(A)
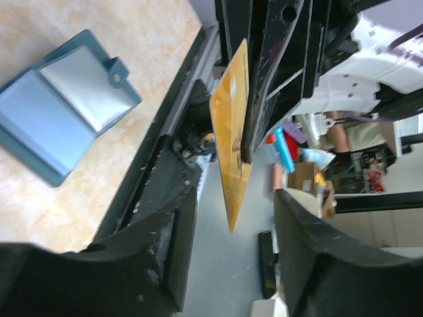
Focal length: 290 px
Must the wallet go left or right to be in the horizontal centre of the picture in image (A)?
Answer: Right
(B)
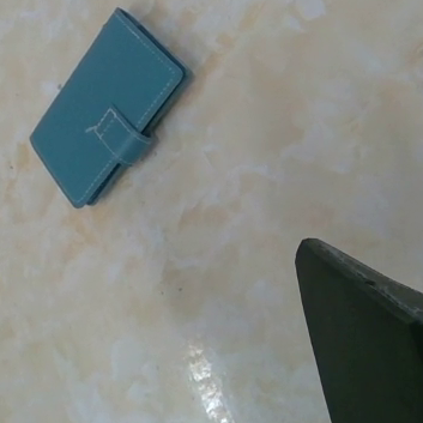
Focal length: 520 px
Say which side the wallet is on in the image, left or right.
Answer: Left
